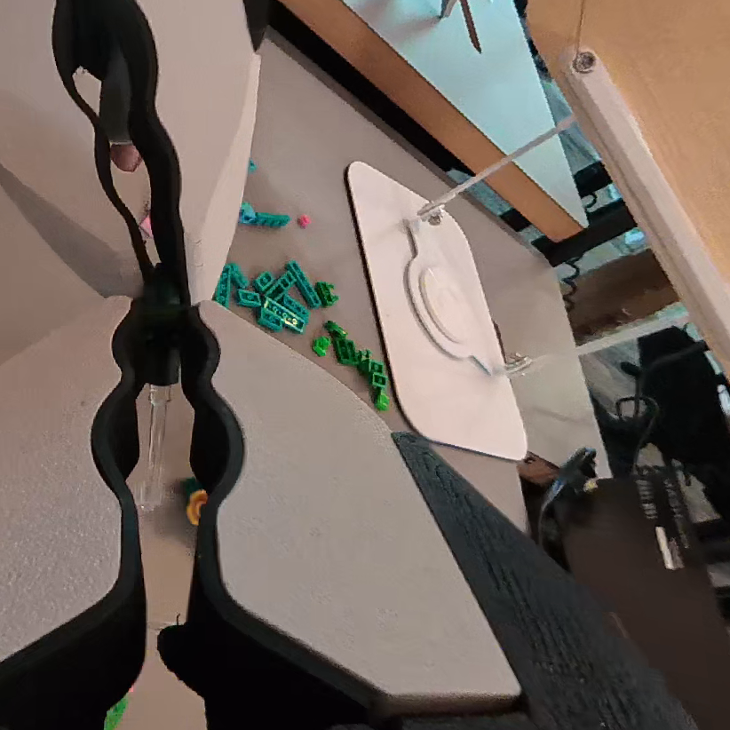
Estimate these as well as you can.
How far is the white board near (x=435, y=307) from me, looking through this camera in cm? Answer: 55.6 cm
What's the range from the camera to the spot at pixel (x=43, y=460) in cm? Answer: 8.2 cm
Estimate the camera's range to the dark green stem near (x=161, y=305). (Unit: cm) Answer: 13.9 cm
If I'm looking through this camera, how far away is the spot at pixel (x=535, y=656) in cm? Answer: 7.4 cm
Is it the spot at pixel (x=588, y=115) or the spot at pixel (x=555, y=230) that's closer to the camera? Answer: the spot at pixel (x=588, y=115)
Which is the closer of the two, the spot at pixel (x=392, y=229) or the spot at pixel (x=709, y=171)? Answer: the spot at pixel (x=709, y=171)
How far into the scene is the spot at pixel (x=313, y=650), counting from the camera in cm? Answer: 6.9 cm
